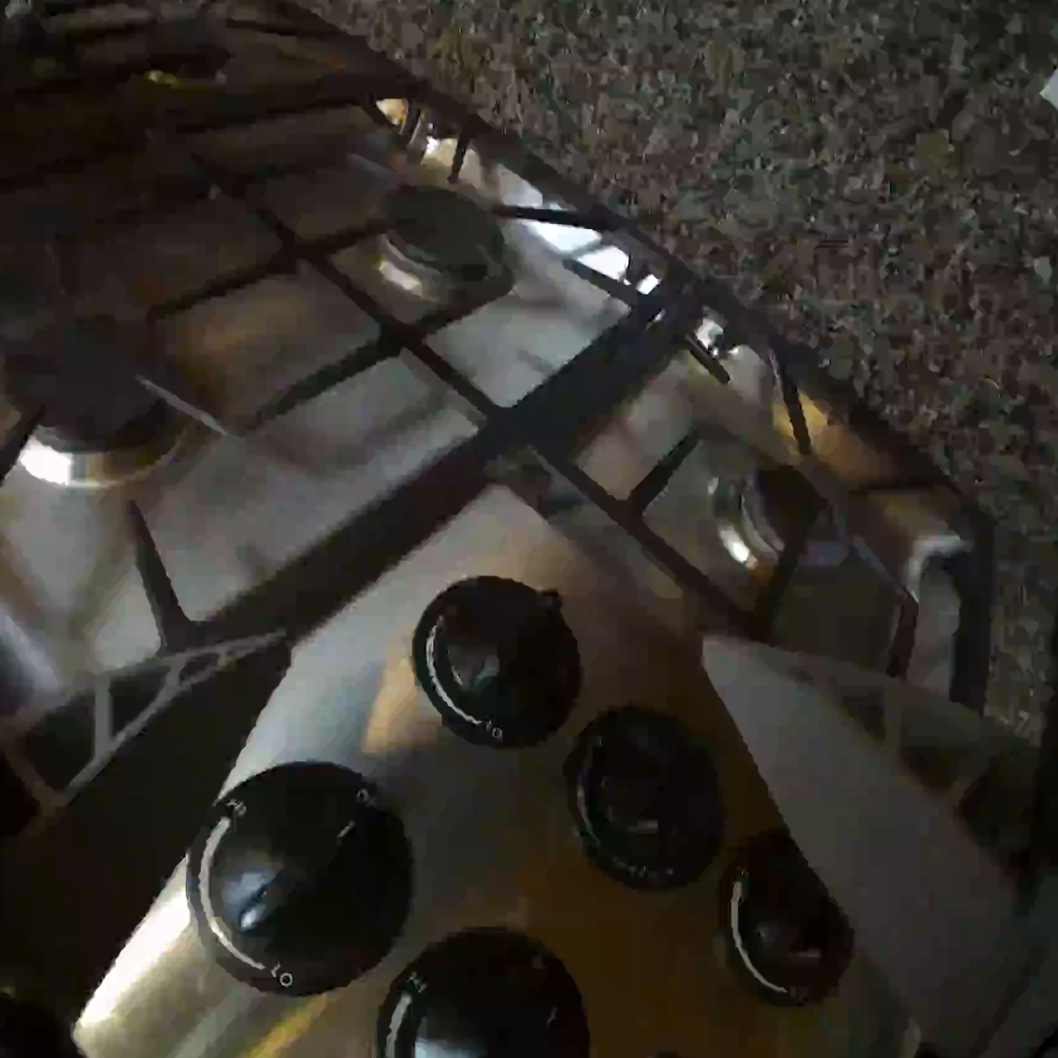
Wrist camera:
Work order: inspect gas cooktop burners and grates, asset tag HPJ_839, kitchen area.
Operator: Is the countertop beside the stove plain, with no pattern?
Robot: No, it's speckled.
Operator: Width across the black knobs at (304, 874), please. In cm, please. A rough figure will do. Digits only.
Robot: 7
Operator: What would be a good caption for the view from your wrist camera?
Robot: A dimly lit gas cooktop with metal grates and control dials beside a stone-look counter.
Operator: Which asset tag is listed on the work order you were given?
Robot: HPJ_839
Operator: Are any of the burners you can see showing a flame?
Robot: No, there is no flame visible on any of the burners.
